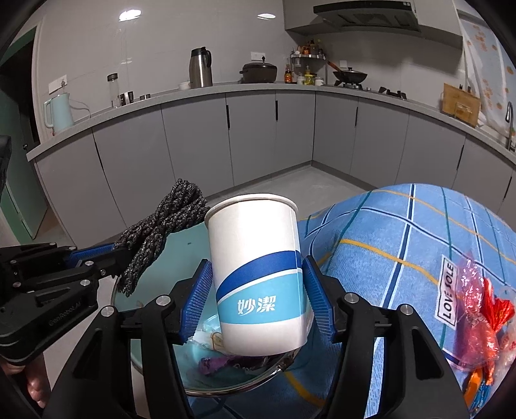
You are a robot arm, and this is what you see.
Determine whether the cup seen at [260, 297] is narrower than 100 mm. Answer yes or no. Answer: yes
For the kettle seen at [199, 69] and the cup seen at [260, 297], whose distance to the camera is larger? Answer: the kettle
